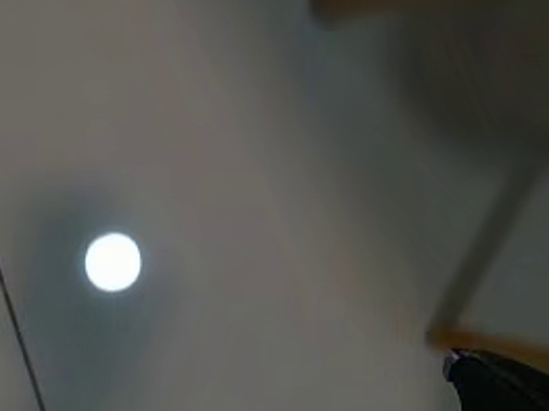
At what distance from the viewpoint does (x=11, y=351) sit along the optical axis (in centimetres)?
63.0

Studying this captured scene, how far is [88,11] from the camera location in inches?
23.63

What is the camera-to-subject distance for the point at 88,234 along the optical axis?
24.94 inches

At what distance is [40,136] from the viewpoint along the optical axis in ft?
1.99

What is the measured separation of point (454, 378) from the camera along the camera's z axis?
11.7cm

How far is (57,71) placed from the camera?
602 mm

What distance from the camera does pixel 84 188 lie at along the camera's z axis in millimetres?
626

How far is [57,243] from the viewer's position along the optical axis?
627mm
